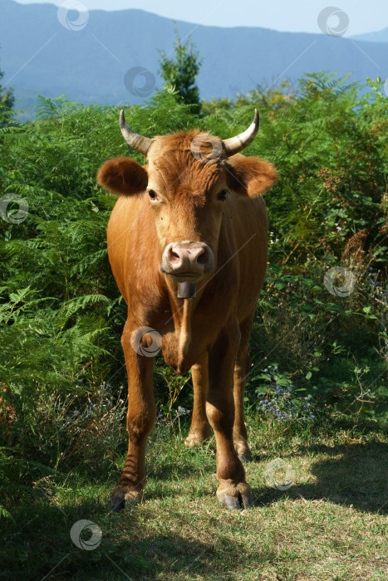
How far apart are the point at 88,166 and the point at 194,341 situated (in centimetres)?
335

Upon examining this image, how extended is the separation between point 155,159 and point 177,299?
3.05 feet

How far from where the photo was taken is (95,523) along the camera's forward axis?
162 inches

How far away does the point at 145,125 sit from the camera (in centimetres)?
713

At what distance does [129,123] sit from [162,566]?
4.95 metres

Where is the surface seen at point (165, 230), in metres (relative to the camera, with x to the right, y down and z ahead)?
(-0.17, -0.37, 3.86)

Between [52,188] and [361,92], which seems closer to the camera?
[52,188]

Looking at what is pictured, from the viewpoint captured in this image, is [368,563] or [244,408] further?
[244,408]

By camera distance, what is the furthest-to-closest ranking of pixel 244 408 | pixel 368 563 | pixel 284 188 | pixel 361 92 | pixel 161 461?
1. pixel 361 92
2. pixel 284 188
3. pixel 244 408
4. pixel 161 461
5. pixel 368 563

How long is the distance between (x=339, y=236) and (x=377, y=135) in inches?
63.1

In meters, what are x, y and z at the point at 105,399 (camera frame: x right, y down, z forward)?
(-0.79, 0.97, 5.58)

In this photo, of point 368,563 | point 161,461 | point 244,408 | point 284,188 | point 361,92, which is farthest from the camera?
point 361,92

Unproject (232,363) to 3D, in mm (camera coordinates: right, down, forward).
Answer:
(280, 533, 4613)

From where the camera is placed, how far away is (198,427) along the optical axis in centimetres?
578

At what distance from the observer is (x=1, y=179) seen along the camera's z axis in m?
6.73

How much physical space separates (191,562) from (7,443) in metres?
1.72

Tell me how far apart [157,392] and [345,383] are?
6.08ft

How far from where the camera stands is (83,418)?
204 inches

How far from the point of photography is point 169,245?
362 centimetres

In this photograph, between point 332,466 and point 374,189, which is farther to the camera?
point 374,189

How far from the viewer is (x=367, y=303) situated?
827 cm

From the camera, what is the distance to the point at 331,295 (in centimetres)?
788

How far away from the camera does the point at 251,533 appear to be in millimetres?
4129
